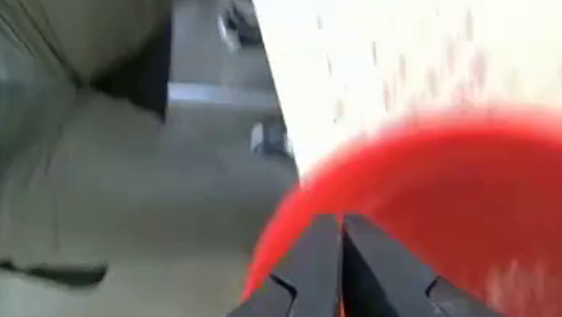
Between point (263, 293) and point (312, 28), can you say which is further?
point (312, 28)

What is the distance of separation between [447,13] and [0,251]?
0.49 meters

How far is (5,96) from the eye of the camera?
469mm

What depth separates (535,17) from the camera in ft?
0.50

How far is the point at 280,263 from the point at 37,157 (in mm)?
468

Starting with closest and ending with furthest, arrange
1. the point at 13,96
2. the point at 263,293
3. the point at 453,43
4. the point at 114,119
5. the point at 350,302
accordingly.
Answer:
the point at 263,293 < the point at 350,302 < the point at 453,43 < the point at 13,96 < the point at 114,119

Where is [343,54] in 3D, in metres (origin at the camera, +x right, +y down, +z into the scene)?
(0.022, -0.036, 0.174)

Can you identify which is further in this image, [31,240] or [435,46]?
[31,240]

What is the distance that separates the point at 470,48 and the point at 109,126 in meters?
0.43

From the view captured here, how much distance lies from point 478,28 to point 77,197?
0.43m

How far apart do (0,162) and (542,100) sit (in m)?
0.46

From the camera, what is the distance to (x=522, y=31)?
0.504 ft

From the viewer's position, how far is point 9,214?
0.49 metres

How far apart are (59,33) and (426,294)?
0.49m

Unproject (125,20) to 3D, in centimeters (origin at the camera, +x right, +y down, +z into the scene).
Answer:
(-15.3, -13.6, 49.4)

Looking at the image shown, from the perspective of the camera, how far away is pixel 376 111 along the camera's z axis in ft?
0.57

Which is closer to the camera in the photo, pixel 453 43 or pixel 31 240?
pixel 453 43

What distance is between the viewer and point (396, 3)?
0.545 feet

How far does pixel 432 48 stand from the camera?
0.16 meters

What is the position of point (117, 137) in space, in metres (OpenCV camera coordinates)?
(-0.165, -0.021, 0.511)

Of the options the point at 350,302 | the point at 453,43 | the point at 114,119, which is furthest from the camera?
the point at 114,119

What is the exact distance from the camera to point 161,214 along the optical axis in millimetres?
506

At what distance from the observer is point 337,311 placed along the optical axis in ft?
0.22
